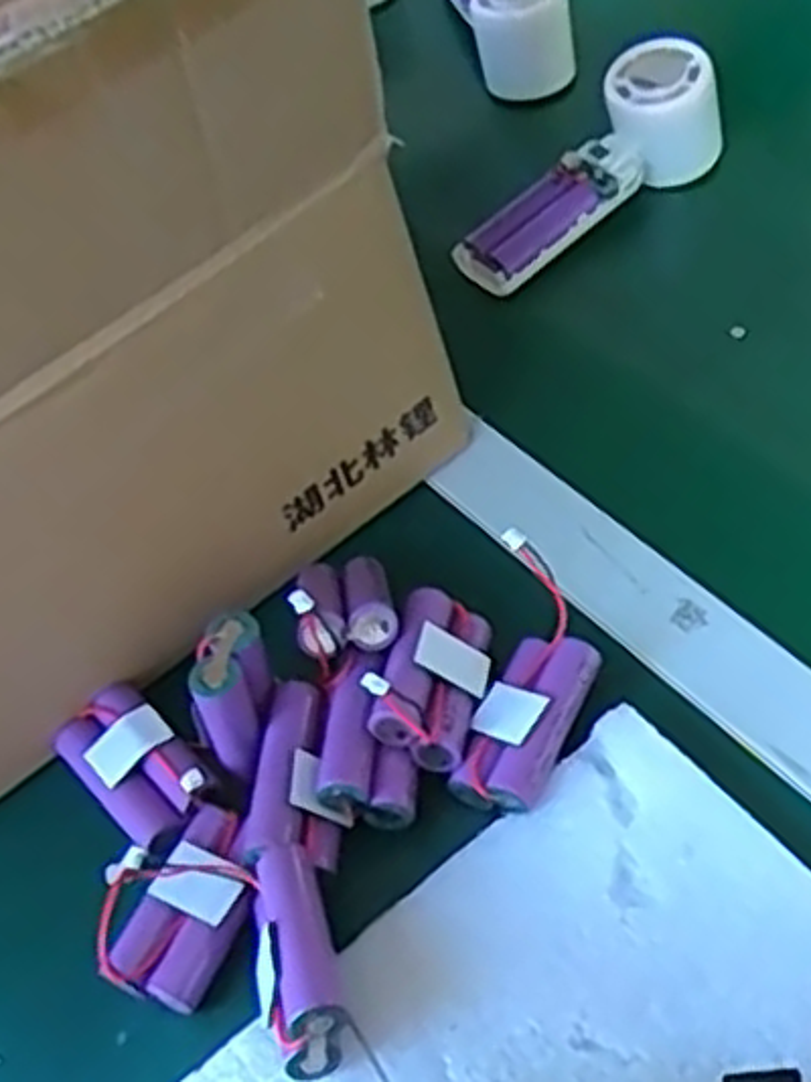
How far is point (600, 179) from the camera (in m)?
0.622
